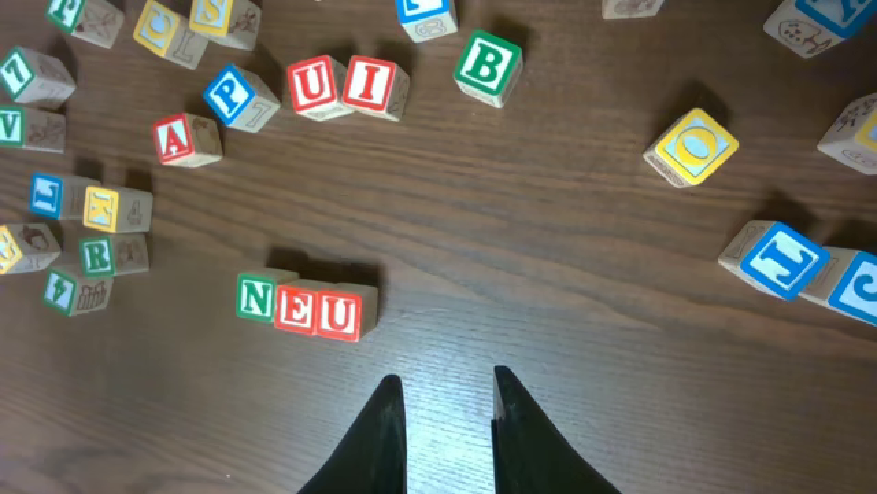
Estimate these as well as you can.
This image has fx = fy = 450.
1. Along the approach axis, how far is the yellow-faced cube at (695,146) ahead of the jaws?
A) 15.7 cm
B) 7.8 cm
A) 15.7 cm
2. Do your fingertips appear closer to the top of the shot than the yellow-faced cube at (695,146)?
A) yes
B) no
B) no
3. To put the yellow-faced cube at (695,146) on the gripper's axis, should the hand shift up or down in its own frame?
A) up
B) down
A) up
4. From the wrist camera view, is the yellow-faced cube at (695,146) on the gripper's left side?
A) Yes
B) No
B) No
